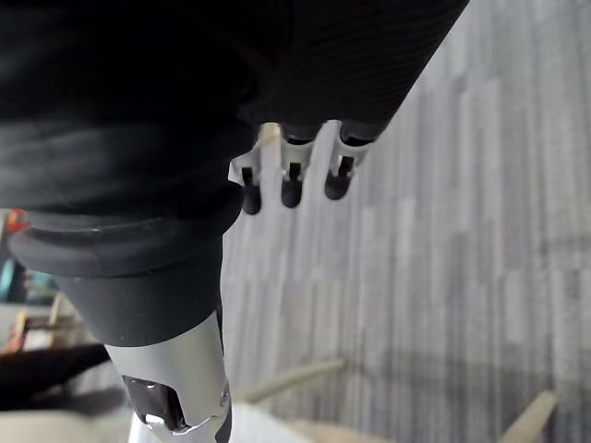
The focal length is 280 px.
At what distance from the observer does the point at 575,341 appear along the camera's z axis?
1.545ft

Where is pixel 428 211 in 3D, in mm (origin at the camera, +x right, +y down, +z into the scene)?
(371, -57, 734)

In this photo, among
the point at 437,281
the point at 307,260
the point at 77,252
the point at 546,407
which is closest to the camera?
the point at 77,252

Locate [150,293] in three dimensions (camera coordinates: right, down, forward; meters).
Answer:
(-0.035, 0.015, 0.070)

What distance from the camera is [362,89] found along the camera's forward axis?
0.231ft

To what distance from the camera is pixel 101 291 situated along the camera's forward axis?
0.213ft

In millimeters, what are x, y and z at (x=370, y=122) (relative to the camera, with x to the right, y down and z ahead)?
(26, -35, 87)

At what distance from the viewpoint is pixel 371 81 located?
0.224ft

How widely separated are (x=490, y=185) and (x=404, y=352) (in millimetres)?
455

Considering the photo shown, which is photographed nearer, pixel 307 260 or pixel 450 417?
pixel 450 417

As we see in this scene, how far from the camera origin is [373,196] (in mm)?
876

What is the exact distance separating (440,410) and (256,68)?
2.658 ft

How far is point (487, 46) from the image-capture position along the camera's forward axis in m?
0.683

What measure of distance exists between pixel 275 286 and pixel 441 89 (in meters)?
0.914

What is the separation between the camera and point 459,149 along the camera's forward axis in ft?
2.286

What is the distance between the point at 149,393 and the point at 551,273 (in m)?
0.686

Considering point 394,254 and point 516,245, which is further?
point 394,254

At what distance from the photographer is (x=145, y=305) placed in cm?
7.3

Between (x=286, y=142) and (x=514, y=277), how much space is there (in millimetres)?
648

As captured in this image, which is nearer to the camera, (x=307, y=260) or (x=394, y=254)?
(x=394, y=254)

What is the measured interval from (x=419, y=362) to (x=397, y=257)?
0.884 feet

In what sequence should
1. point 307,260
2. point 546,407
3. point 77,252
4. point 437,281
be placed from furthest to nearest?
point 307,260 → point 437,281 → point 546,407 → point 77,252

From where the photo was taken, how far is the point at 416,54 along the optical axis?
64mm
